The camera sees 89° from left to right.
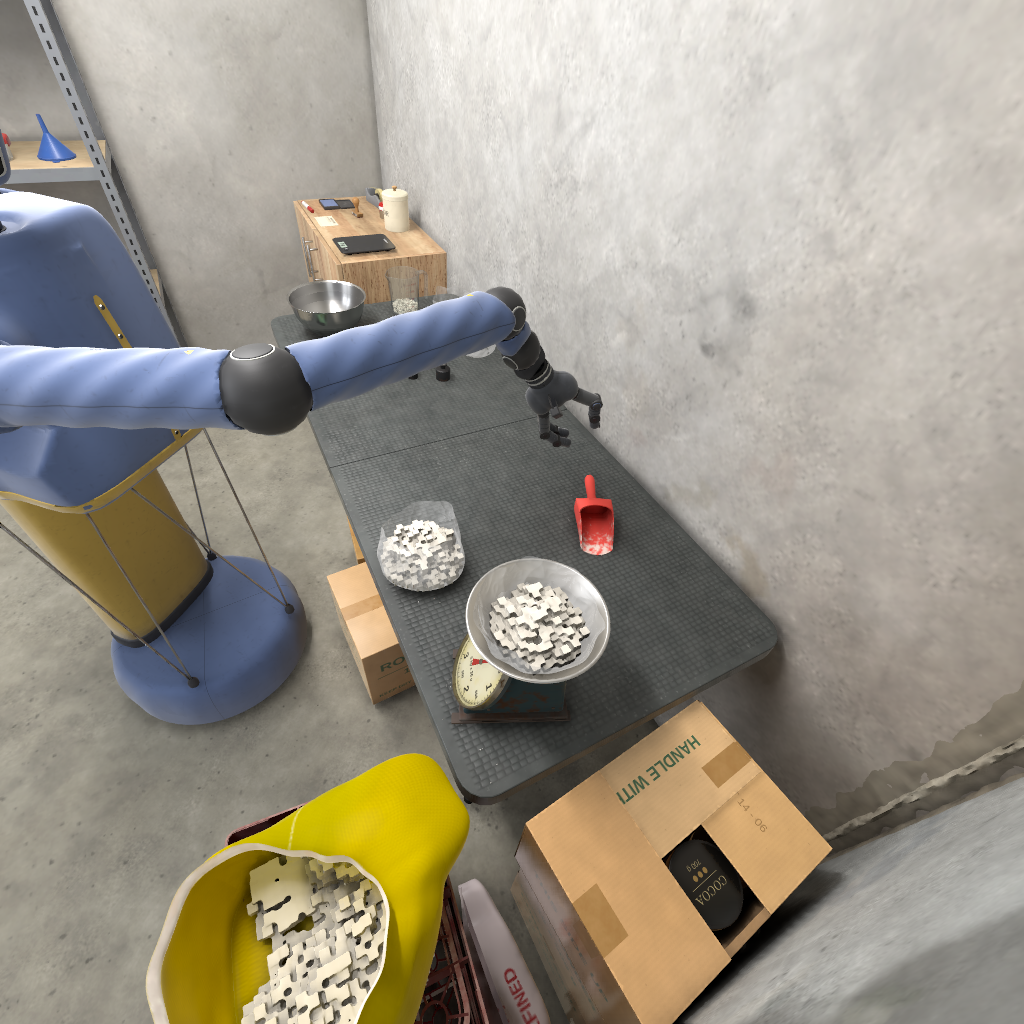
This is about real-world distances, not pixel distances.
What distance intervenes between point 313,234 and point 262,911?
2.37m

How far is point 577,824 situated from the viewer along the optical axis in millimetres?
864

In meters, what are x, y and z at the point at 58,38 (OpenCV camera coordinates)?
(-1.614, -1.685, 1.857)

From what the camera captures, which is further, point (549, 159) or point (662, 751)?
point (549, 159)

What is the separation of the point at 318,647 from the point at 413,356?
4.423 ft

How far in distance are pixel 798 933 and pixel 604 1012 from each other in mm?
348

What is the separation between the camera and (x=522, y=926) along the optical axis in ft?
4.34

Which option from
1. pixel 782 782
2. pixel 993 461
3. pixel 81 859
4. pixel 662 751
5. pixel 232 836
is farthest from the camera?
pixel 81 859

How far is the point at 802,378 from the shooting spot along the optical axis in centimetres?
92.2

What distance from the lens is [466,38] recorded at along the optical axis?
5.158ft

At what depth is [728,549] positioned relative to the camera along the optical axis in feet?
3.94

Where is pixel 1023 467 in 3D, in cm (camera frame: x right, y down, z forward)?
(66.9, -5.8, 68.3)

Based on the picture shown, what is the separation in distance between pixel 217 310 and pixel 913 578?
304.7cm

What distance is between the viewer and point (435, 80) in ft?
5.98

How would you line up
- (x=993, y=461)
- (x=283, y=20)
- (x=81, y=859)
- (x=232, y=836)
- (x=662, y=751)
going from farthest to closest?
(x=283, y=20)
(x=81, y=859)
(x=662, y=751)
(x=232, y=836)
(x=993, y=461)

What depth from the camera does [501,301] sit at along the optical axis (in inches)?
34.41

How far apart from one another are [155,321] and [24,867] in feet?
4.64

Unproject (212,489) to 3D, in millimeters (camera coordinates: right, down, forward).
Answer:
(-1319, -99, 2299)

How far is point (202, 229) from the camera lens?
2.42 metres

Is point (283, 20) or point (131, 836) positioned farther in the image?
point (283, 20)

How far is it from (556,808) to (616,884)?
136mm

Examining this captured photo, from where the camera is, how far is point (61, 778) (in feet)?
4.83

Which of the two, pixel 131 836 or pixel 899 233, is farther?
pixel 131 836
